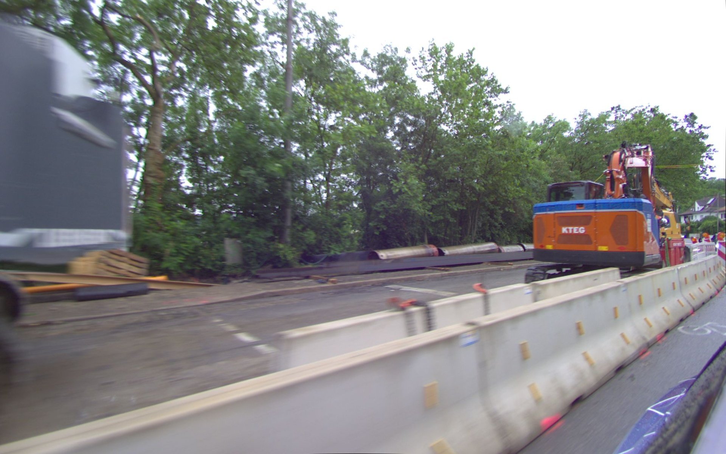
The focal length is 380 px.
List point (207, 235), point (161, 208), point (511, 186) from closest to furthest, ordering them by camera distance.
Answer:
point (207, 235)
point (161, 208)
point (511, 186)

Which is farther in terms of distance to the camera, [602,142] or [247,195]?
[602,142]

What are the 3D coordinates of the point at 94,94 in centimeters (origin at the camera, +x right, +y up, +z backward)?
(-263, 123, -374)

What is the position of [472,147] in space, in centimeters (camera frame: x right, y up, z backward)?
(502, 316, -1650)

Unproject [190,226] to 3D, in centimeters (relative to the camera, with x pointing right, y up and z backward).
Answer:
(-508, -11, -1135)

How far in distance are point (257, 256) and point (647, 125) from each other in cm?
4538

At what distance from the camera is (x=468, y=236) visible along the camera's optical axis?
19.8 metres

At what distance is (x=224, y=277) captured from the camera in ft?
37.7

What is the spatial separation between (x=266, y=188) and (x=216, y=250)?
93.3 inches

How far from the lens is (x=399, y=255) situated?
13524 mm

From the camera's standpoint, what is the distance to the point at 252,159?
13.1m

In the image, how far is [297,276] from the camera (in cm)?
1087

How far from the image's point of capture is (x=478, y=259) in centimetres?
1625

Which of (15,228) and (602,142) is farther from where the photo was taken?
(602,142)

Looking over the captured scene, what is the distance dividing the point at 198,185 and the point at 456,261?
10.2 meters

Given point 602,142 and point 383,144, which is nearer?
point 383,144

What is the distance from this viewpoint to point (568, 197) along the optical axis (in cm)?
943

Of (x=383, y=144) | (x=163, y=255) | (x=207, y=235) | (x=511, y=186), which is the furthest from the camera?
(x=511, y=186)

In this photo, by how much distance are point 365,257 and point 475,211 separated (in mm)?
8272

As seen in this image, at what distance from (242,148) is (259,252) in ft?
10.8

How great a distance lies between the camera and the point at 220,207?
13061 mm

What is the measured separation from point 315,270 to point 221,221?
3559 mm

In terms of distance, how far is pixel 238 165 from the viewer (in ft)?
40.5
